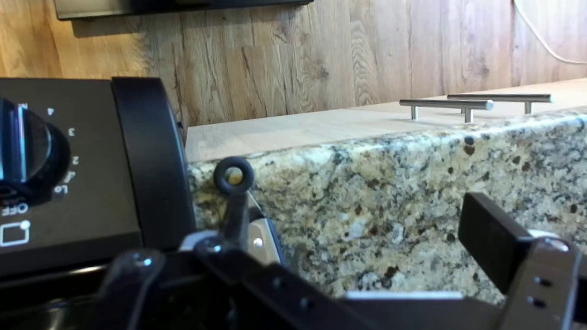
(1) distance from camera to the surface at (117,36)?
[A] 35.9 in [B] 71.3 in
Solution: [A]
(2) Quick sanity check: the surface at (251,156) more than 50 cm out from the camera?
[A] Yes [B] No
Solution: [B]
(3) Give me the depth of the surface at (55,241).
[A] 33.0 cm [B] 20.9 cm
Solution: [B]
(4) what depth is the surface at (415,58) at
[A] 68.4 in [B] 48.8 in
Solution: [B]
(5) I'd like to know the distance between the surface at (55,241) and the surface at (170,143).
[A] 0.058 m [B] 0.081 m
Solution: [B]
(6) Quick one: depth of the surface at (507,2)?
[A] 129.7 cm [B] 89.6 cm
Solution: [A]
